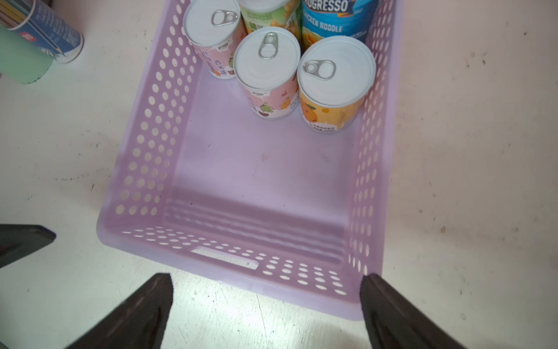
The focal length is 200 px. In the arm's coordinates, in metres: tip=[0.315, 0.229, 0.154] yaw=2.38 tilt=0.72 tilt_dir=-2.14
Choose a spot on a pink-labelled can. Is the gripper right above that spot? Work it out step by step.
Pink-labelled can: at (268, 51)
Where the gripper would land: (291, 250)
Error right in the image ≈ -0.019 m
Error up in the image ≈ 0.204 m
Image right, in the arm's axes = (cos(yaw), sin(yaw)) = (cos(2.38), sin(2.38)) = (-0.724, 0.690)
Image up, in the arm's axes = (-sin(yaw), cos(yaw)) = (-0.690, -0.724)
Move = error right × image right + error up × image up = -0.019 × (-0.724, 0.690) + 0.204 × (-0.690, -0.724) = (-0.127, -0.161) m
New position = tip + move = (0.315, 0.229) + (-0.127, -0.161) = (0.188, 0.068) m
Distance to move = √((-0.127)² + (-0.161)²) = 0.205 m
Lined up (within 0.02 m)? 0.205 ≥ 0.02, so no
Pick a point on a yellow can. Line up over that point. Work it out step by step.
Yellow can: at (338, 63)
Where the gripper would land: (291, 250)
Error right in the image ≈ 0.055 m
Error up in the image ≈ 0.180 m
Image right, in the arm's axes = (cos(yaw), sin(yaw)) = (cos(2.38), sin(2.38)) = (-0.724, 0.690)
Image up, in the arm's axes = (-sin(yaw), cos(yaw)) = (-0.690, -0.724)
Move = error right × image right + error up × image up = 0.055 × (-0.724, 0.690) + 0.180 × (-0.690, -0.724) = (-0.164, -0.092) m
New position = tip + move = (0.315, 0.229) + (-0.164, -0.092) = (0.151, 0.137) m
Distance to move = √((-0.164)² + (-0.092)²) = 0.188 m
Lined up already (within 0.02 m)? 0.188 ≥ 0.02, so no
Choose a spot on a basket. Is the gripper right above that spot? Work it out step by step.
Basket: at (248, 200)
Where the gripper would land: (291, 250)
Error right in the image ≈ -0.054 m
Error up in the image ≈ 0.055 m
Image right, in the arm's axes = (cos(yaw), sin(yaw)) = (cos(2.38), sin(2.38)) = (-0.724, 0.690)
Image up, in the arm's axes = (-sin(yaw), cos(yaw)) = (-0.690, -0.724)
Move = error right × image right + error up × image up = -0.054 × (-0.724, 0.690) + 0.055 × (-0.690, -0.724) = (0.001, -0.077) m
New position = tip + move = (0.315, 0.229) + (0.001, -0.077) = (0.316, 0.152) m
Distance to move = √(0.001² + (-0.077)²) = 0.077 m
Lined up (within 0.02 m)? 0.077 ≥ 0.02, so no
